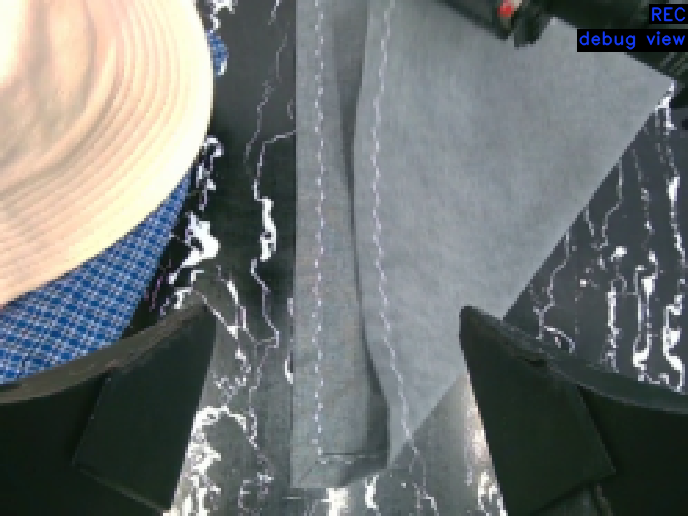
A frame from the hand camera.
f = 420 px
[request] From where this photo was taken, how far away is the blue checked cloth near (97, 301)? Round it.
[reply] approximately 22 cm
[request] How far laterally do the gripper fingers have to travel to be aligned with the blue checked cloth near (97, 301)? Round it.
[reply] left 13 cm
